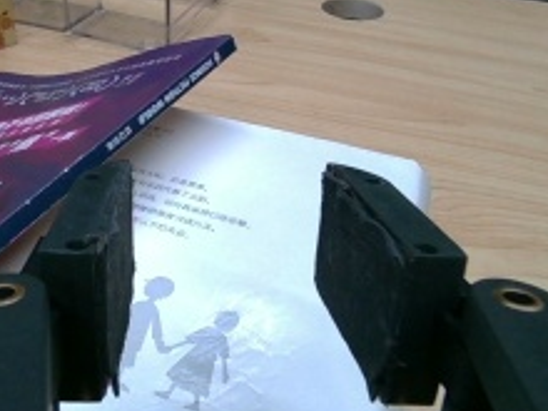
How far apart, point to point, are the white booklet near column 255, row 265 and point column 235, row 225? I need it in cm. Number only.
1.9

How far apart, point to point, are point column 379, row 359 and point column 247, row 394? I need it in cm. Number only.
6.4

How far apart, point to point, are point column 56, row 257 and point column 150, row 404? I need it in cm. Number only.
7.6

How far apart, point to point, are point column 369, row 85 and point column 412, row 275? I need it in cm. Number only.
29.4

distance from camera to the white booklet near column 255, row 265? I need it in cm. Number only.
17.3

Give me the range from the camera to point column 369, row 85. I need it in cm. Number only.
35.5

